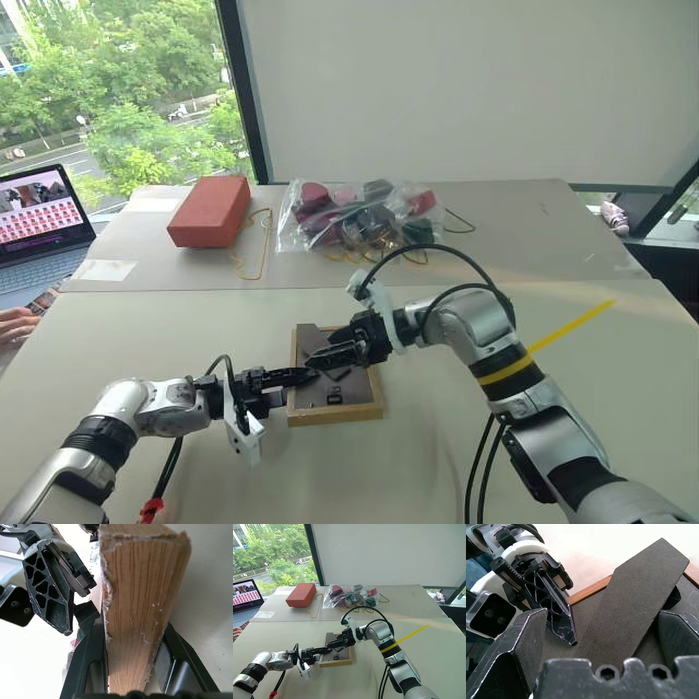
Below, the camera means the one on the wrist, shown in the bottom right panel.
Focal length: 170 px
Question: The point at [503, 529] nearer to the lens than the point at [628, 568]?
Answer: no

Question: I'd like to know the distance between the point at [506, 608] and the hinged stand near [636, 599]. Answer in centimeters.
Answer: 11.4 cm

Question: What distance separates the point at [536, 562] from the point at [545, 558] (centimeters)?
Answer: 1.0 cm

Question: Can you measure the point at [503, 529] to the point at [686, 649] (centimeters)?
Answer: 18.9 cm

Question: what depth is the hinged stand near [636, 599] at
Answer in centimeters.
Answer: 10.7 cm

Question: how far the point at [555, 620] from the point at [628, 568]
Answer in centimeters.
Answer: 7.0 cm

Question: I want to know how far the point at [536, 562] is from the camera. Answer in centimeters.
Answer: 14.6 cm

